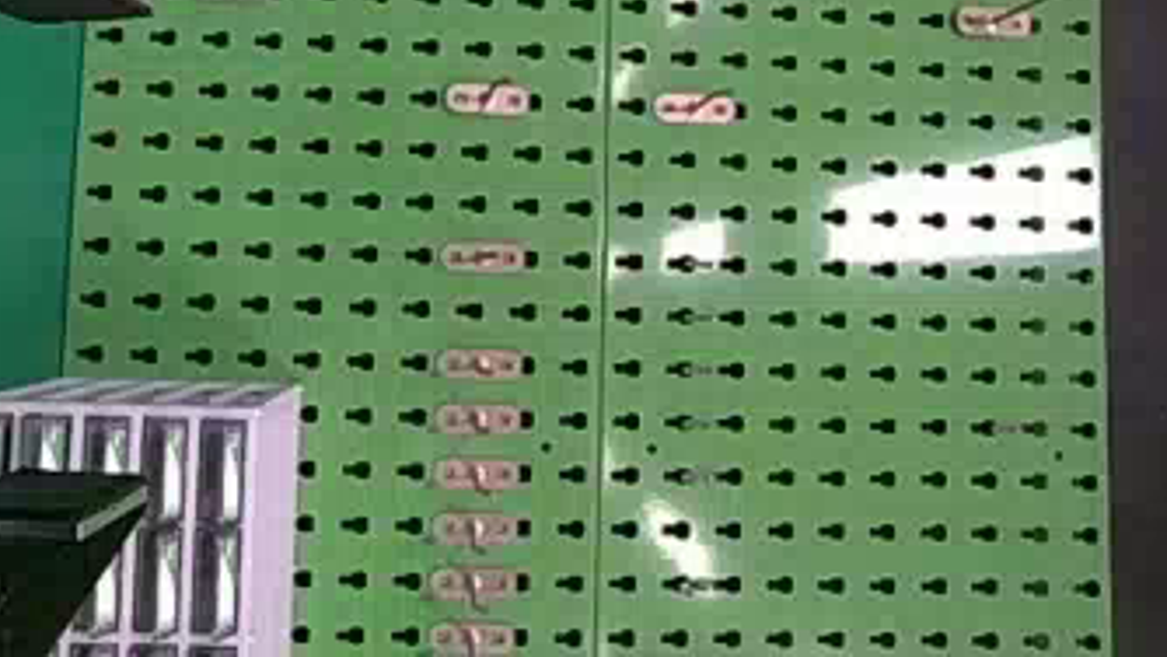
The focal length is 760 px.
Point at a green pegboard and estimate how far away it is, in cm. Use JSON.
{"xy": [801, 316], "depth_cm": 72.2}
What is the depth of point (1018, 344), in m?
0.729
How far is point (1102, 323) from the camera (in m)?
0.733
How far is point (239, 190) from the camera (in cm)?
70.9
